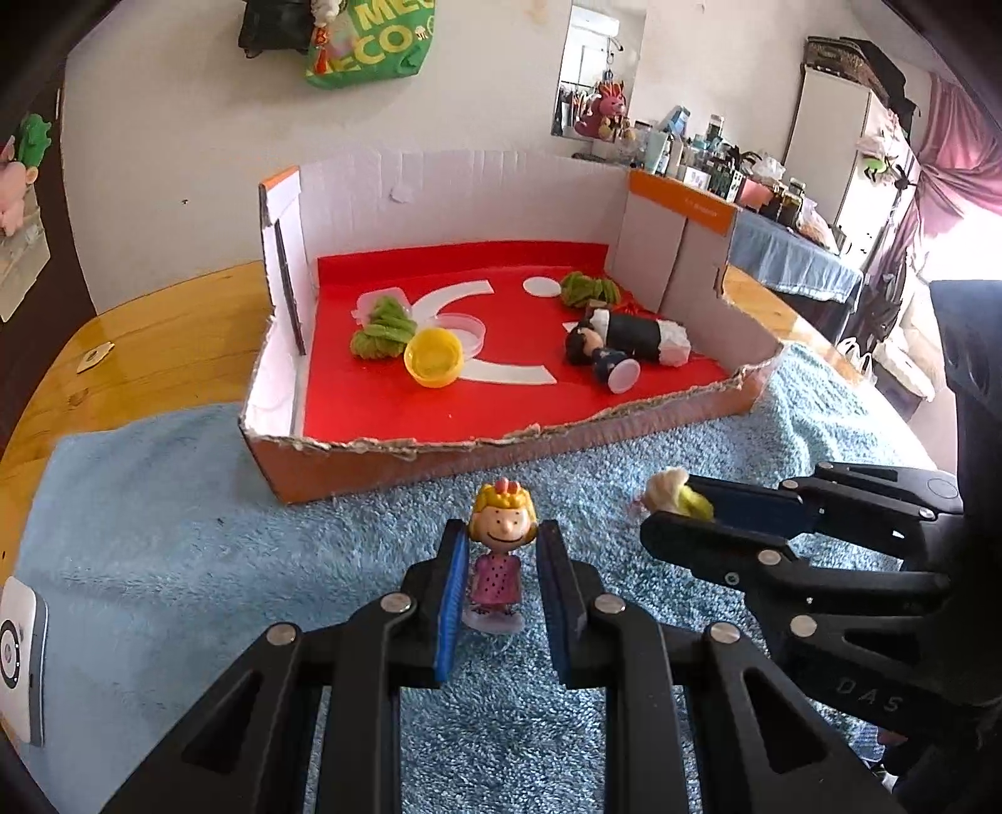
Q1. Does `assert z(the dark-haired figurine at (610, 329)) >= z(the blonde girl figurine at (502, 521))` pass, with z the distance along the camera's optical axis?
A1. yes

Q2. Which would a lidar pulse from the camera bounce back from sooner: the dark-haired figurine at (610, 329) or the blonde girl figurine at (502, 521)?
A2. the blonde girl figurine

